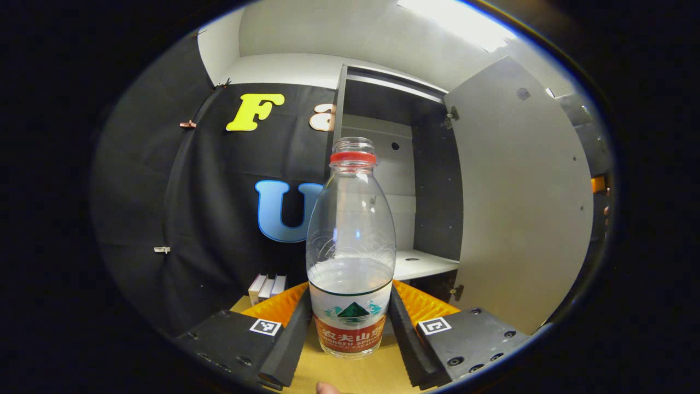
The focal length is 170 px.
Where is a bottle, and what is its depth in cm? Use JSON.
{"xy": [351, 237], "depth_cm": 9.5}
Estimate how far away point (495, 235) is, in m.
0.280
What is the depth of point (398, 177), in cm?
65.5
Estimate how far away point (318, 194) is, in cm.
74.5
